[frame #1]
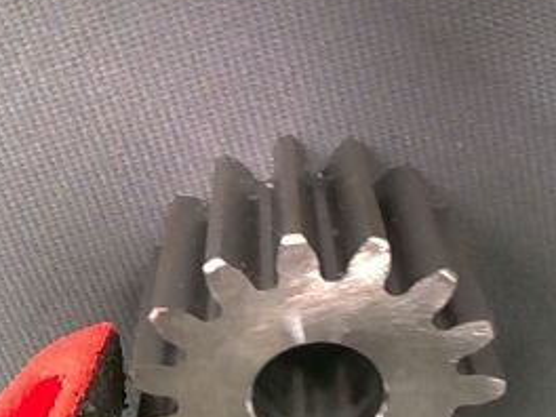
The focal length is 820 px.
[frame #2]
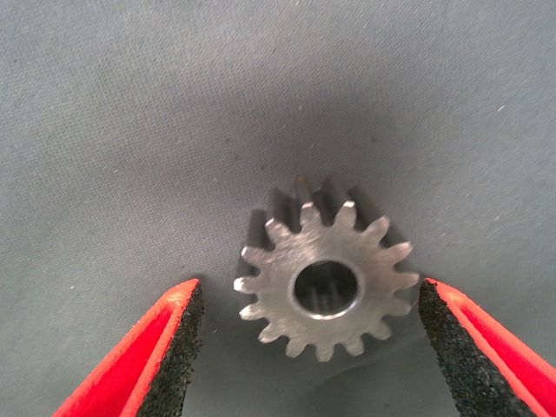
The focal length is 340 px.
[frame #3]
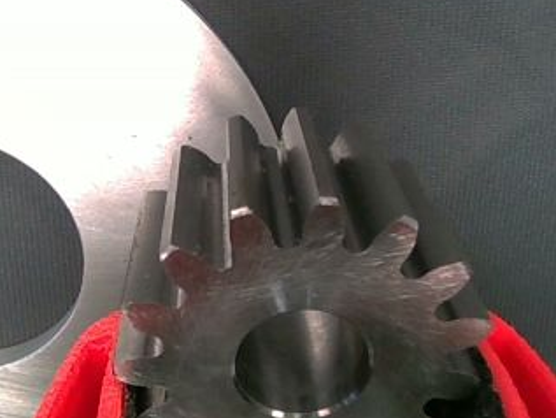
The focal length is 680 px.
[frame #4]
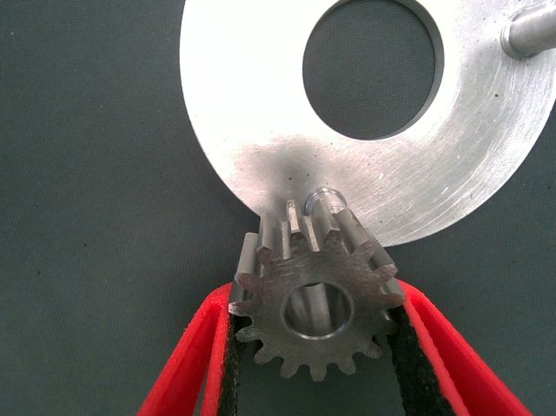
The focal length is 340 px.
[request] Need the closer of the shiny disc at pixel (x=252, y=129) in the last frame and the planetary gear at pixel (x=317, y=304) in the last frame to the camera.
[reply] planetary gear
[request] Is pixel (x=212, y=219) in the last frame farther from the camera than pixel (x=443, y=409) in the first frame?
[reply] yes
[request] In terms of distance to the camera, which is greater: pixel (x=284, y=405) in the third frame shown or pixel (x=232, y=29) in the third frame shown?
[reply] pixel (x=232, y=29) in the third frame shown
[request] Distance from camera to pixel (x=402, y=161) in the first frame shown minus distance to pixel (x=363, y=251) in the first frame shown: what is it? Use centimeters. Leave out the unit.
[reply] 2.3
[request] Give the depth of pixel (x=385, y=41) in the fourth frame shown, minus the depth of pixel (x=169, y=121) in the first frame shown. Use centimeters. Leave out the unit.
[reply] 2.0
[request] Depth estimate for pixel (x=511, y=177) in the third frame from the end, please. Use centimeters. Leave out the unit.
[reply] 9.3
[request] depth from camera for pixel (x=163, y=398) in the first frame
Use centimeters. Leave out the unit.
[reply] 9.2
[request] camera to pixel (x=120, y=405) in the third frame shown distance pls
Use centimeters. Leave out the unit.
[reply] 7.3
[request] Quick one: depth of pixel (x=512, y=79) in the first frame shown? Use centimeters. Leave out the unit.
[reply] 9.9
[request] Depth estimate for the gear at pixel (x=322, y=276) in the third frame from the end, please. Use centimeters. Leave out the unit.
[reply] 9.0
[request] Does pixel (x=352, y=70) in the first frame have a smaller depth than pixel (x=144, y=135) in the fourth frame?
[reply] yes
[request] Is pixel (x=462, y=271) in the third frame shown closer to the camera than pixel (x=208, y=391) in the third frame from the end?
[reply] yes
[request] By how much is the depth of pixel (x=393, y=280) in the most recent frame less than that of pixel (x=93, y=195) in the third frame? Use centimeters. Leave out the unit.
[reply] 4.8
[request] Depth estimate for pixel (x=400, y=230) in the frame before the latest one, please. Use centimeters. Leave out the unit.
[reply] 6.9
